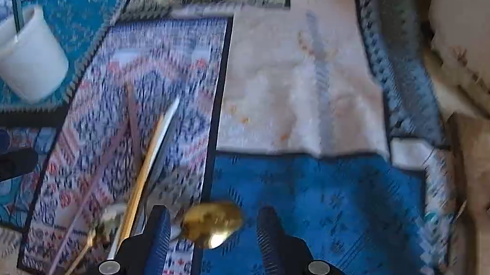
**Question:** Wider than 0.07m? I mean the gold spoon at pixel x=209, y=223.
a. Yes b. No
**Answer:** b

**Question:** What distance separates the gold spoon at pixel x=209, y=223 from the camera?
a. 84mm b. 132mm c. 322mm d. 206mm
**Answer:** d

